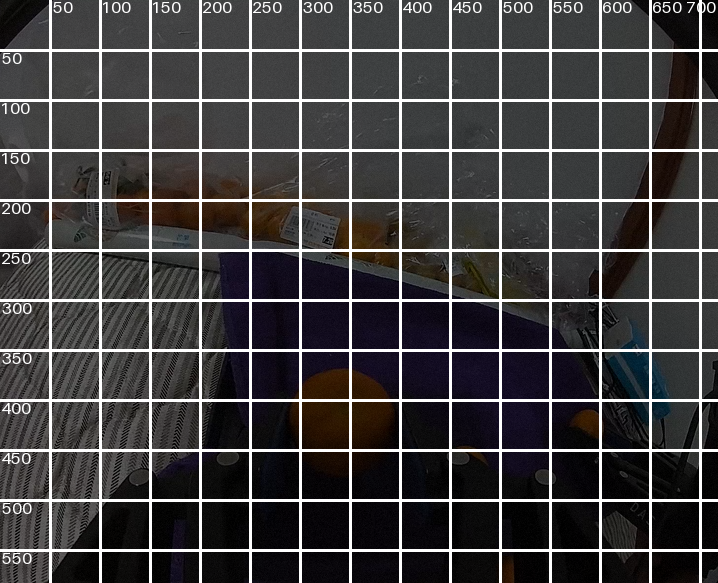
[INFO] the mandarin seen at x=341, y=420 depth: 4 inches.
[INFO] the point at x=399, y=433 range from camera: 4 inches.
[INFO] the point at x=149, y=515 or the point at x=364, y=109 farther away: The point at x=364, y=109.
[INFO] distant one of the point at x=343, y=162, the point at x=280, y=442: The point at x=343, y=162.
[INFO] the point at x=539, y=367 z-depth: 11 inches.
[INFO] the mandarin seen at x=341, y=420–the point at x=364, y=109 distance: 12 inches.
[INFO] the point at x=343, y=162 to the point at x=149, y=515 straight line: 13 inches.
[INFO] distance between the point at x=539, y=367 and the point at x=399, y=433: 10 inches.
